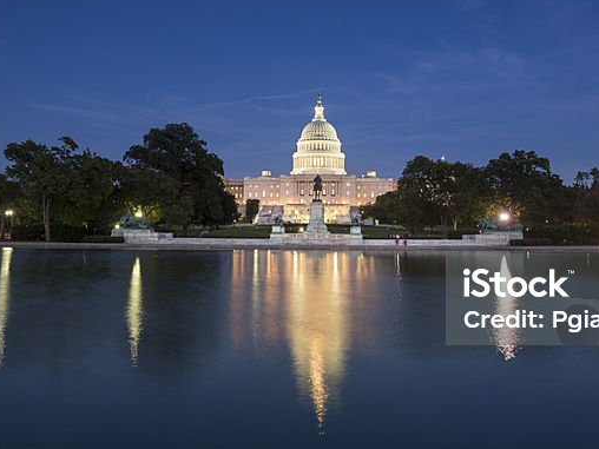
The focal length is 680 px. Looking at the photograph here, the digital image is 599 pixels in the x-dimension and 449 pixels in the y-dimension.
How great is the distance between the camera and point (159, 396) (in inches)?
389

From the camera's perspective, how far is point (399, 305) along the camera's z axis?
18.9 m

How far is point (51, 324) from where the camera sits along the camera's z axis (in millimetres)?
15691

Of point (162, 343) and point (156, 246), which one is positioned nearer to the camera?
point (162, 343)

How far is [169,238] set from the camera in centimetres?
5649

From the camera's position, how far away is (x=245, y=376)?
10939mm

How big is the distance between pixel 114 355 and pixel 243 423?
15.0 ft

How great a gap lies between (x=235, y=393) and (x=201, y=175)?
6441 cm

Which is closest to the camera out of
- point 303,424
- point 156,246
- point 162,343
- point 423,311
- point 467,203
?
point 303,424

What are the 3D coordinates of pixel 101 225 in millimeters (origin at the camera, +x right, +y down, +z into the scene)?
(-17379, 17, 61301)

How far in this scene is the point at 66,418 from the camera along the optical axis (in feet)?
29.5

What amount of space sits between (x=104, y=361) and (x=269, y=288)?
11865mm

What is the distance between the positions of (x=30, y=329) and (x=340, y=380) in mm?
7719

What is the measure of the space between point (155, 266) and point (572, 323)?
2187 cm

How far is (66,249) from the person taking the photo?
49.0 metres

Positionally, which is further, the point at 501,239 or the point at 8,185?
the point at 8,185

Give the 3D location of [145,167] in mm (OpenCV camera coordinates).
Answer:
(-15034, -5618, 67397)

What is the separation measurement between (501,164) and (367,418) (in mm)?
64815

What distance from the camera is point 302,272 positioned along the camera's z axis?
30443mm

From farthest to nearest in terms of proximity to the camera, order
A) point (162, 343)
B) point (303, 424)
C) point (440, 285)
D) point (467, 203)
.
point (467, 203) > point (440, 285) > point (162, 343) > point (303, 424)

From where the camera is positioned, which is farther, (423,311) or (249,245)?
(249,245)

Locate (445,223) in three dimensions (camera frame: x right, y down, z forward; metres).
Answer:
(14.93, -0.16, 69.43)

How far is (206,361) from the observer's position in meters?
12.0
